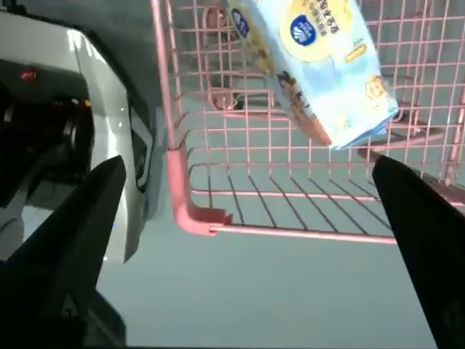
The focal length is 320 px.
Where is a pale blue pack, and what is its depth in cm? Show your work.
Position in the image: (306, 36)
Opposite edges: (268, 81), (371, 40)
Size in pixels = √((371 − 268)² + (81 − 40)²) = 111 px
Actual size ≈ 9.2 cm
Depth = focal length × actual size ÷ size in pixels = 320 × 9.2 ÷ 111 = 26.5 cm
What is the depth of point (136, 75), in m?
0.931
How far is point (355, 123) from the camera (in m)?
0.278
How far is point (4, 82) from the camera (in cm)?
82.0
